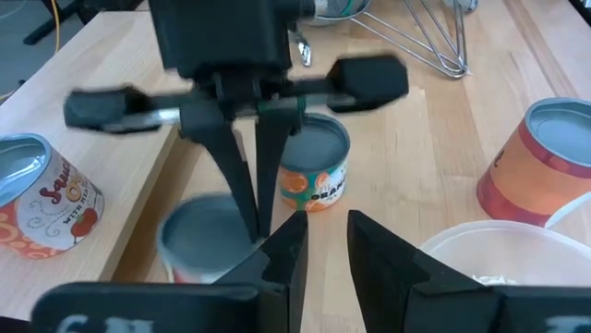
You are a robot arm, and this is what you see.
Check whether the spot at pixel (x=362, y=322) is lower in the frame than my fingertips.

Yes

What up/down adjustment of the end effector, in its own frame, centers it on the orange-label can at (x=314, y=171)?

21 millimetres down

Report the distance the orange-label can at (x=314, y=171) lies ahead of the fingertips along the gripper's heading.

~111 millimetres

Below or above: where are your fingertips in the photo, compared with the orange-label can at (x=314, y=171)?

Below

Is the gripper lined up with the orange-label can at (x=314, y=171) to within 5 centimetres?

Yes

